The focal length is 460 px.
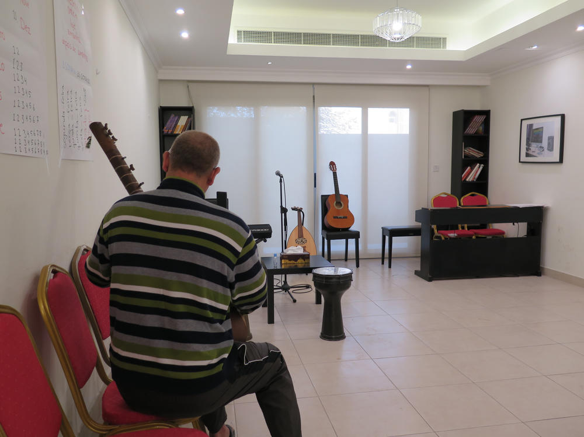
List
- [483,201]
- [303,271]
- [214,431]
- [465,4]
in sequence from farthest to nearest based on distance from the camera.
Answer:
1. [483,201]
2. [465,4]
3. [303,271]
4. [214,431]

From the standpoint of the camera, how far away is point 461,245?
5461 millimetres

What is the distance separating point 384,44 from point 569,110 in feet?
7.82

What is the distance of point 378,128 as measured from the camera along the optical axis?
270 inches

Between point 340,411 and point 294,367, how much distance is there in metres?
0.62

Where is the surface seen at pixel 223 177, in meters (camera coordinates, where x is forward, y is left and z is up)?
(6.55, 0.99, 0.59)

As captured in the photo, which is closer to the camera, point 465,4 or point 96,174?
point 96,174

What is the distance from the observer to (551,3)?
4.83 meters

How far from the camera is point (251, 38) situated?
5.77 m

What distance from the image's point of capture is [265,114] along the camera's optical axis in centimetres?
659

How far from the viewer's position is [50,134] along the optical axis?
72.1 inches

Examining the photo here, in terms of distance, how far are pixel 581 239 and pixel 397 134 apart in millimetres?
2862

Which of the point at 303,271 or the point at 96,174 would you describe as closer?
the point at 96,174

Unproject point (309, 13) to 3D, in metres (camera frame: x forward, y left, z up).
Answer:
(5.77, -0.22, 2.60)

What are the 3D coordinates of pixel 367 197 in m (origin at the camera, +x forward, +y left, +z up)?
(6.88, -1.14, 0.32)

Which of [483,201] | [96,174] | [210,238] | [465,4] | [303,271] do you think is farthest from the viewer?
[483,201]

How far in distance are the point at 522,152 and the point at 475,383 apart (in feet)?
13.7

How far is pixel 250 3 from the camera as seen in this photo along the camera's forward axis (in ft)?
17.6

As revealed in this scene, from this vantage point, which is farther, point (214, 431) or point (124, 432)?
point (214, 431)

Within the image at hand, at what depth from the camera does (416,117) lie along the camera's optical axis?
690 centimetres

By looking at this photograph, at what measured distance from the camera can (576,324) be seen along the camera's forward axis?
386 centimetres

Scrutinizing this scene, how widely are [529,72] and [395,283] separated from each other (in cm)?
329

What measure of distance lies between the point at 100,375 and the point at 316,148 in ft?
17.2
